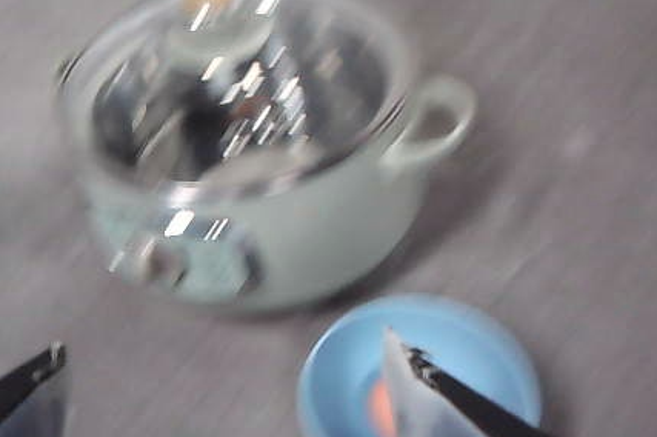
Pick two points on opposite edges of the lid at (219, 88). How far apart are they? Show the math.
Actual size ≈ 21.5 cm
Edges: (80, 144), (387, 21)
Size in the image = √((387 − 80)² + (144 − 21)²) = 331 px
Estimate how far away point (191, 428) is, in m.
0.442
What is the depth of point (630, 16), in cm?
61.4
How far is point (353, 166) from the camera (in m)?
0.393
